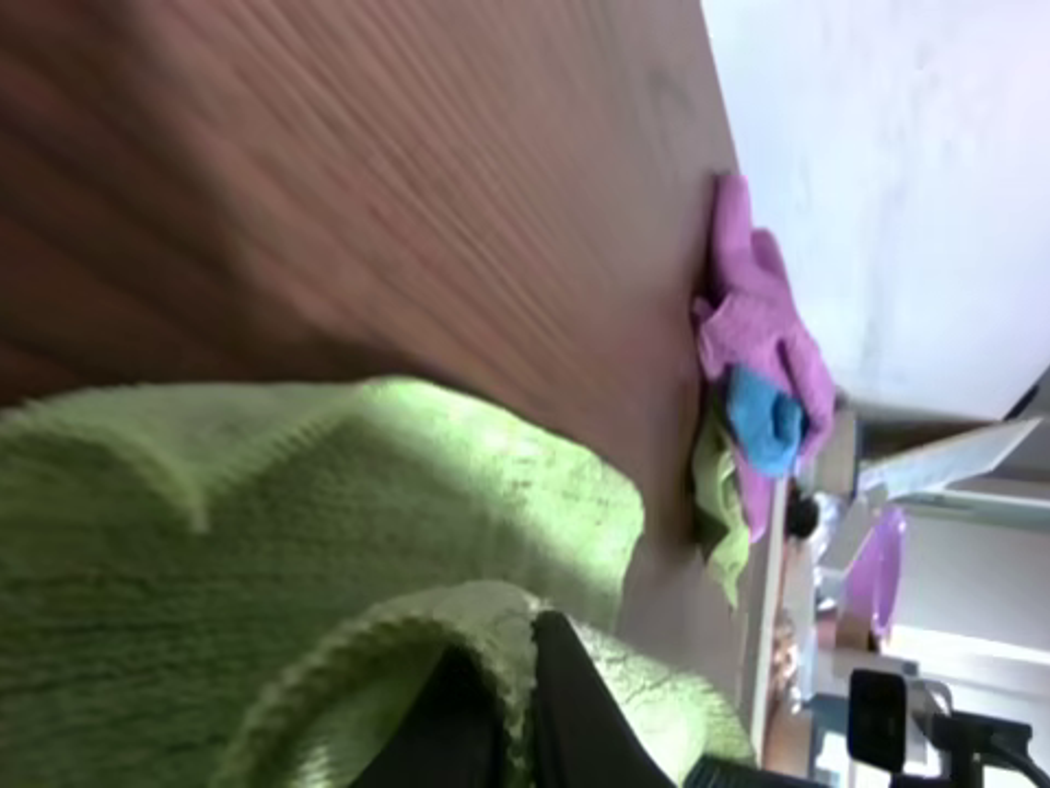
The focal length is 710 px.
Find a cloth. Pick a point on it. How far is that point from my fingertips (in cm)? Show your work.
Where the fingertips would meet: pixel (501, 646), depth: about 9.5 cm
Cloth: pixel (762, 408), depth: about 50.2 cm
Ahead = object depth - fingertip depth = 50.2 - 9.5 = 40.7 cm
Right of the fingertips: about 18.0 cm
Down from the fingertips: about -2.5 cm
Total distance = sqrt(ahead^2 + right^2 + down^2) = sqrt(40.7^2 + 18.0^2 + (-2.5)^2) = 44.6 cm
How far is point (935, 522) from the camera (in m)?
2.751
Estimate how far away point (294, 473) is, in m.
0.138
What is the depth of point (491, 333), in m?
0.220
